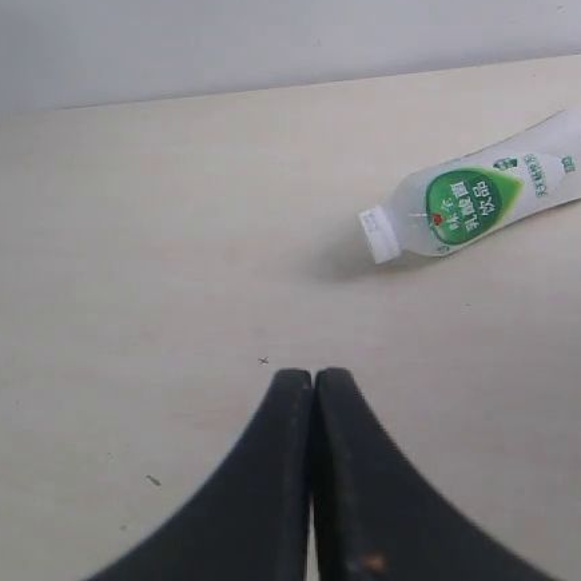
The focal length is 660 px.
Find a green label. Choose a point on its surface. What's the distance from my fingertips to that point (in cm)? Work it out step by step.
Where the fingertips would meet: pixel (317, 419), depth ≈ 12.0 cm
Green label: pixel (469, 199), depth ≈ 45.3 cm
Forward = object depth - fingertip depth = 45.3 - 12.0 = 33.3 cm
Right of the fingertips ≈ 10.9 cm
Down from the fingertips ≈ -5.7 cm
Total distance = √(forward² + right² + down²) = √(33.3² + 10.9² + (-5.7)²) = 35.5 cm
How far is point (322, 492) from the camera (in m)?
0.10
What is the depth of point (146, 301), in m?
0.57
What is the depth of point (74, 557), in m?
0.41
